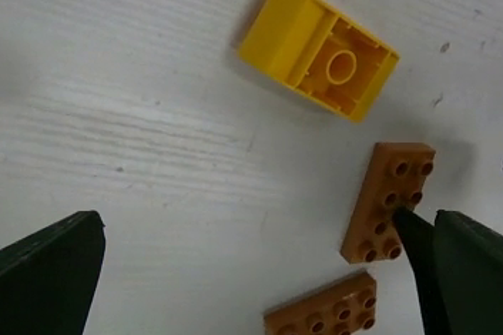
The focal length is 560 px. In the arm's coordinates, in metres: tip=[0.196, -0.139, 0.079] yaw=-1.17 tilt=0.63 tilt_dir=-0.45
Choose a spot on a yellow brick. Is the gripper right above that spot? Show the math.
Yellow brick: at (321, 49)
Going straight down, the gripper lands at: (174, 124)
Gap right in the image ~ 0.052 m
Gap up in the image ~ 0.026 m
Image right, in the arm's axes = (cos(yaw), sin(yaw)) = (cos(-1.17), sin(-1.17)) = (0.390, -0.921)
Image up, in the arm's axes = (-sin(yaw), cos(yaw)) = (0.921, 0.390)
Move = gap right * image right + gap up * image up = 0.052 * (0.390, -0.921) + 0.026 * (0.921, 0.390) = (0.044, -0.038) m
New position = tip + move = (0.196, -0.139) + (0.044, -0.038) = (0.240, -0.177) m
Length of the move = sqrt(0.044**2 + (-0.038)**2) = 0.058 m
Lined up (within 0.02 m)? 0.058 >= 0.02, so no
